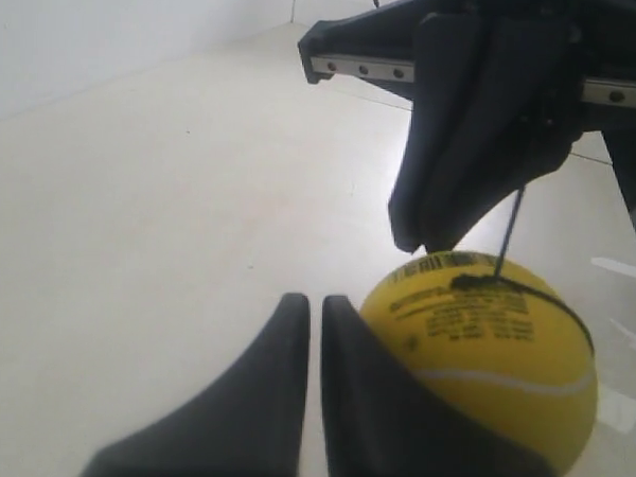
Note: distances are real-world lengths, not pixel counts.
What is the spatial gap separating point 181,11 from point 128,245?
0.502 metres

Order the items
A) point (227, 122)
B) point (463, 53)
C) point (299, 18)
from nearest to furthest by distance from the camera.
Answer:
point (463, 53)
point (227, 122)
point (299, 18)

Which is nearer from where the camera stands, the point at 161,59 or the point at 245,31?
the point at 161,59

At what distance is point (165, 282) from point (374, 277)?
0.550ft

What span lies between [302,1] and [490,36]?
1.120 m

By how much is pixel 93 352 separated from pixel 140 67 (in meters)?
0.528

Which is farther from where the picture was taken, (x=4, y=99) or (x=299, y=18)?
(x=299, y=18)

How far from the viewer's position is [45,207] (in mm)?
453

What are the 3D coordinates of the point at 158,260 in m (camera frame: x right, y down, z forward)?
(-0.126, 0.017, 0.417)

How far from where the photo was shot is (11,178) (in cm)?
48.3

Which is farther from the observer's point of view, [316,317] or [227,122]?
[227,122]

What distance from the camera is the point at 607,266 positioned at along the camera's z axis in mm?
515

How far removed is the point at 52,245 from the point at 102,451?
192mm

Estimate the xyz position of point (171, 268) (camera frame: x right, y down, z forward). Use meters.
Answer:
(-0.114, 0.023, 0.410)

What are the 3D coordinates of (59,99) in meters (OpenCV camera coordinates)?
(-0.311, -0.168, 0.629)

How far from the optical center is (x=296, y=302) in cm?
11.2

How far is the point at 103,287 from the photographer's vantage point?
383 millimetres

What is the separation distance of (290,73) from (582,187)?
0.479 m

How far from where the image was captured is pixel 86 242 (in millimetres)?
423

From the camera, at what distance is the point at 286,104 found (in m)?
0.742

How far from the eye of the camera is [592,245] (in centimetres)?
54.3

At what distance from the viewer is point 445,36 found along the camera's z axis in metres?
0.160

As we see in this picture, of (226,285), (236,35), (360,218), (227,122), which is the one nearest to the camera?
(226,285)
